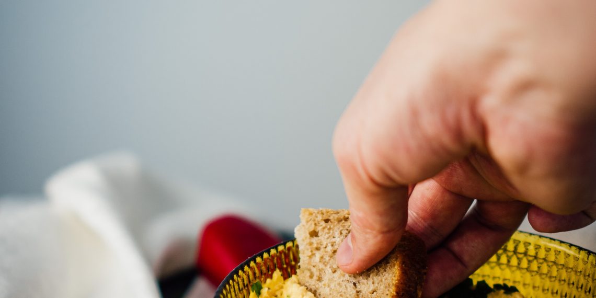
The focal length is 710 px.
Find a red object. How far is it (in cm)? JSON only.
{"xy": [230, 245], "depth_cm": 38.9}
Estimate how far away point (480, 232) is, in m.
0.244
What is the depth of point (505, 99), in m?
0.167
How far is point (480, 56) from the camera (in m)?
0.165
